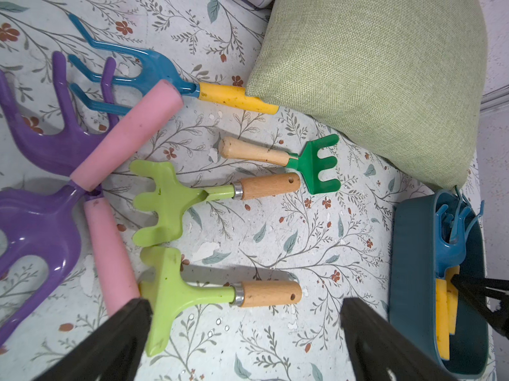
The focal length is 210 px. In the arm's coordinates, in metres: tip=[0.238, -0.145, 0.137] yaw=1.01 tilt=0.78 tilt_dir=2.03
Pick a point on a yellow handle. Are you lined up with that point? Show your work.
Yellow handle: pixel (228, 96)
Where the gripper would land if lowered vertically: (189, 265)
Error right in the picture ≈ 0.031 m
Error up in the picture ≈ 0.171 m
Picture right, in the arm's axes = (cos(yaw), sin(yaw)) = (cos(1.01), sin(1.01)) = (0.532, 0.847)
Picture up, in the arm's axes = (-sin(yaw), cos(yaw)) = (-0.847, 0.532)
Move = error right * picture right + error up * picture up = 0.031 * (0.532, 0.847) + 0.171 * (-0.847, 0.532) = (-0.128, 0.117) m
Target = tip + move = (0.238, -0.145) + (-0.128, 0.117) = (0.110, -0.028) m
Distance to move = sqrt((-0.128)^2 + 0.117^2) = 0.173 m
Lined up (within 0.02 m)? 0.173 >= 0.02, so no
